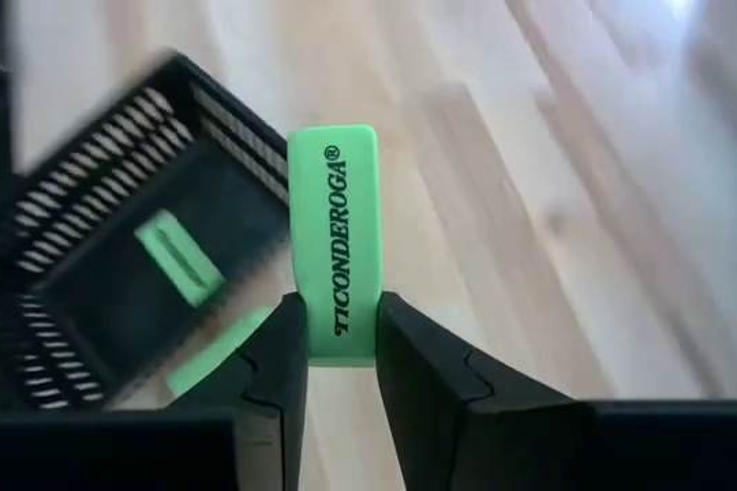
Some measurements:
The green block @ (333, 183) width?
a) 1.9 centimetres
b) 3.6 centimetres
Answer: a) 1.9 centimetres
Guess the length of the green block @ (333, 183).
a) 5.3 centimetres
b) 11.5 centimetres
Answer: a) 5.3 centimetres
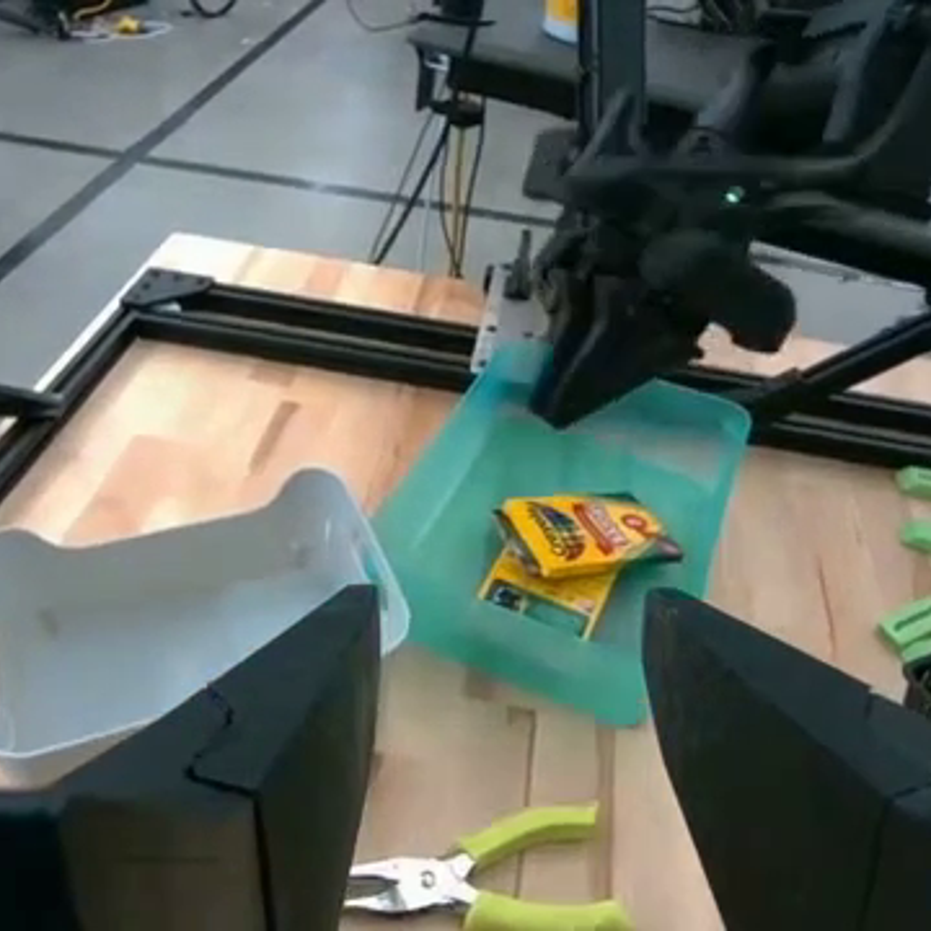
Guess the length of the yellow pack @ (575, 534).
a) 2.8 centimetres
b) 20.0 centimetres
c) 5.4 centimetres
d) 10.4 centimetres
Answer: d) 10.4 centimetres
